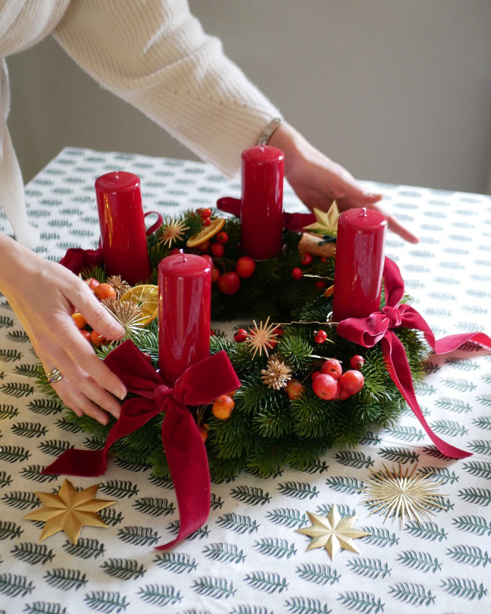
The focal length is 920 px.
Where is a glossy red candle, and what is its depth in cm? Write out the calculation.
Location: (183, 313)
Edge pixels: (173, 384), (186, 254)
Size in pixels = √((186 − 173)² + (384 − 254)²) = 131 px
Actual size ≈ 13.5 cm
Depth = focal length × actual size ÷ size in pixels = 920 × 13.5 ÷ 131 = 94.8 cm
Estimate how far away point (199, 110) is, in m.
1.329
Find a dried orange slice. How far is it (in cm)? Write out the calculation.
Location: (144, 301)
Edge pixels: (135, 285), (154, 319)
Size in pixels = √((154 − 135)² + (319 − 285)²) = 39 px
Actual size ≈ 4.6 cm
Depth = focal length × actual size ÷ size in pixels = 920 × 4.6 ÷ 39 = 108.5 cm
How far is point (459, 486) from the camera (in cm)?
97.4
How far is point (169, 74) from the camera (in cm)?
131.9
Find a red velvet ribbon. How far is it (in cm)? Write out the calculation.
Location: (173, 426)
Edge pixels: (136, 347), (156, 548)
Size in pixels = √((156 − 136)² + (548 − 347)²) = 202 px
Actual size ≈ 20.9 cm
Depth = focal length × actual size ÷ size in pixels = 920 × 20.9 ÷ 202 = 95.2 cm
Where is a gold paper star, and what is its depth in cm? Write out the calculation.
Location: (68, 510)
Edge pixels: (24, 518), (115, 501)
Size in pixels = √((115 − 24)² + (518 − 501)²) = 93 px
Actual size ≈ 9.4 cm
Depth = focal length × actual size ÷ size in pixels = 920 × 9.4 ÷ 93 = 93.0 cm
